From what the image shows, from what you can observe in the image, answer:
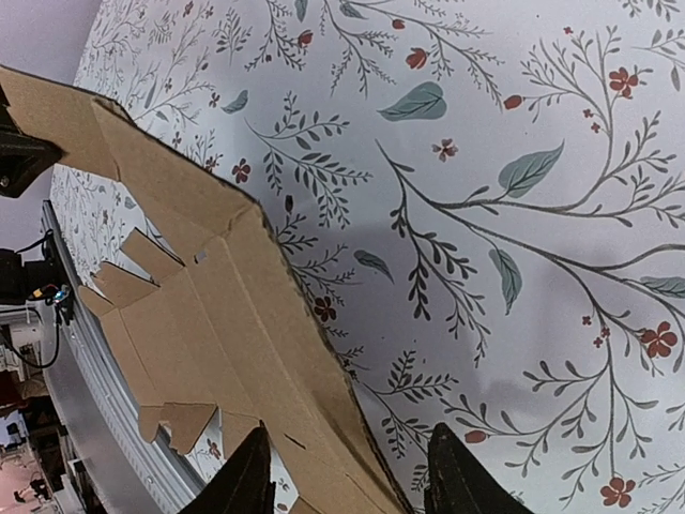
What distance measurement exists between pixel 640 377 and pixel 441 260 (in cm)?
10.4

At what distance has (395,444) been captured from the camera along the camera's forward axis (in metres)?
0.175

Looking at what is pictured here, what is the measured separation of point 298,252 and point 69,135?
136mm

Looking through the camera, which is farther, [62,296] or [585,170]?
[62,296]

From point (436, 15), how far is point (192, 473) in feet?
1.410

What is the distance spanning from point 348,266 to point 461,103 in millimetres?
97

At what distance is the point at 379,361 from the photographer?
0.178 metres

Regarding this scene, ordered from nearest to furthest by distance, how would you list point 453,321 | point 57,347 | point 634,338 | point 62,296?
point 634,338
point 453,321
point 62,296
point 57,347

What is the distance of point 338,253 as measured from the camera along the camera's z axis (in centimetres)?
18.8

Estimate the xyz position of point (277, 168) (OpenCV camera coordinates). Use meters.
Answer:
(-0.039, -0.051, 0.208)

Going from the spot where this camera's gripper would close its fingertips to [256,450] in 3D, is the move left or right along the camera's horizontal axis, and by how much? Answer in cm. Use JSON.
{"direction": "left", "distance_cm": 2.2}

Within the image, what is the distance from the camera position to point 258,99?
0.216 meters

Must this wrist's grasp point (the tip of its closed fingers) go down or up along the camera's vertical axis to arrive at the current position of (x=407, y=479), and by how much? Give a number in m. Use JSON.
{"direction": "down", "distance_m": 0.069}

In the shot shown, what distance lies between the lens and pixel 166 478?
1.091ft

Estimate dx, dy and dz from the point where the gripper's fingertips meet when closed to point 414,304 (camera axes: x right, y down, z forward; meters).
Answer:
(0.032, -0.030, 0.073)

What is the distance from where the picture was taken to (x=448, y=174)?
15.4 cm

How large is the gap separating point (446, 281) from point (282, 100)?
142 mm

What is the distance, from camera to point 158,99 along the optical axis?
0.290 metres

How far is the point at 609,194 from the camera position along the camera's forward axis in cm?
11.7

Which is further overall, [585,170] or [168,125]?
[168,125]

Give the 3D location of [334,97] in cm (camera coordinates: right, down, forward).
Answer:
(-0.5, -8.4, 18.5)

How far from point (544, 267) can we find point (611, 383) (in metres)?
0.059

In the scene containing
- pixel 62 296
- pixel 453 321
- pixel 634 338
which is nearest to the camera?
pixel 634 338

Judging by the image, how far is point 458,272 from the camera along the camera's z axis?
0.154m

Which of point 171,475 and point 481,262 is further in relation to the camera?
point 171,475

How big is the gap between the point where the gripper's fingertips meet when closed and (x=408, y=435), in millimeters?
93

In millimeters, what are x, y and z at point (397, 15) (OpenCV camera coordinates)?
(28, -125, 161)
